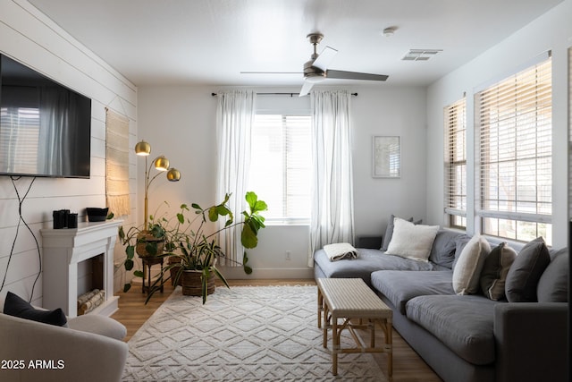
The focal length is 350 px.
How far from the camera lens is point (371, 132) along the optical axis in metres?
5.08

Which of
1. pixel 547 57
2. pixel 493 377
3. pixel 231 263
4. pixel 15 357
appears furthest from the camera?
pixel 231 263

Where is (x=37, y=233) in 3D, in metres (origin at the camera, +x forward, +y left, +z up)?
(2.81, 2.00, -0.35)

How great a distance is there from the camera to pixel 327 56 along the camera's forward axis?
2869mm

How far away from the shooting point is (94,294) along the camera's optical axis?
3402 millimetres

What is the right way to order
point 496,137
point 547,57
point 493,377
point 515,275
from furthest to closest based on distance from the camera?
point 496,137
point 547,57
point 515,275
point 493,377

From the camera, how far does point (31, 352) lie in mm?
1503

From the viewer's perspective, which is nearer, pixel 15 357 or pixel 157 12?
pixel 15 357

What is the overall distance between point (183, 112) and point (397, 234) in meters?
3.38

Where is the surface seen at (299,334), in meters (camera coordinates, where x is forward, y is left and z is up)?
(3.06, -0.12, -1.25)

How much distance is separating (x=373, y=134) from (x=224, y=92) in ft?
7.30

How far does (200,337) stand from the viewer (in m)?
3.00

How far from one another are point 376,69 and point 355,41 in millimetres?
935

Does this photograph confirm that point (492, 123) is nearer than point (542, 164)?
No

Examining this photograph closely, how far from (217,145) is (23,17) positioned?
2.57m

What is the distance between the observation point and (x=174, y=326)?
324 cm

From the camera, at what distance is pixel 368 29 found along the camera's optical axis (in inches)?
126

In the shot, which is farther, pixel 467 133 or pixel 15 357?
pixel 467 133

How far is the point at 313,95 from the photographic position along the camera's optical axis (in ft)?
16.3

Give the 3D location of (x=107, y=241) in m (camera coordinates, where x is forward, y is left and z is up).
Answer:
(3.53, 1.80, -0.51)

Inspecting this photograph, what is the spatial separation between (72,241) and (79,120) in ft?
3.84

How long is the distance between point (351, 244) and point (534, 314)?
10.0ft

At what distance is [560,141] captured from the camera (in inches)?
107
